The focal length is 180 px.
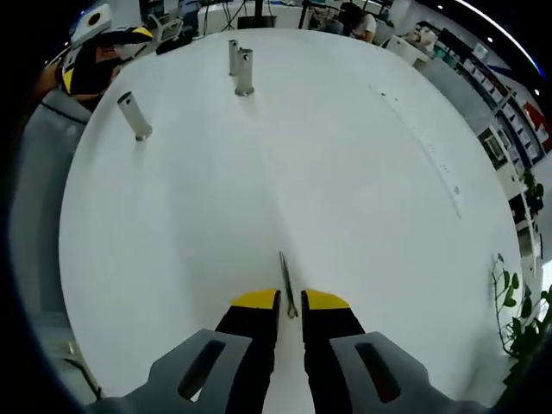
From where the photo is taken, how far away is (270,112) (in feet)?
0.633

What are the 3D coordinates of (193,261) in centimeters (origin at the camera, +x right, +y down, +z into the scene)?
(-6.9, 3.9, 12.5)

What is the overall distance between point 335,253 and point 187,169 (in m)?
0.152

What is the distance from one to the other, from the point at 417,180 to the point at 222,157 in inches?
9.15

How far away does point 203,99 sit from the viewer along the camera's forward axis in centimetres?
19.3

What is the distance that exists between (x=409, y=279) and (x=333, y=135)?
0.174 m

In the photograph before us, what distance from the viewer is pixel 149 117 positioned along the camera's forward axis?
174mm

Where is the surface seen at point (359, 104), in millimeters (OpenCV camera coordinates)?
(114, -162, 229)

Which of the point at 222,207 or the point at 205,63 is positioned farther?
the point at 205,63

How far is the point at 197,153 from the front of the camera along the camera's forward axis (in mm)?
160

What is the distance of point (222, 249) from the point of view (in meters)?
0.132

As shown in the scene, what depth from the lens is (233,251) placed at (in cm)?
13.2

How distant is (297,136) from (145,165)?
0.167 m

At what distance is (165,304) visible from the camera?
108mm

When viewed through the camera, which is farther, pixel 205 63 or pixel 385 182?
pixel 205 63

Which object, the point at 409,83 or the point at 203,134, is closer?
the point at 203,134

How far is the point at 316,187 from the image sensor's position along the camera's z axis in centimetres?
16.2

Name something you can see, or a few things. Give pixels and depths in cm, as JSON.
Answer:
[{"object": "loose cotter pin", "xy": [285, 280], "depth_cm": 12.9}]
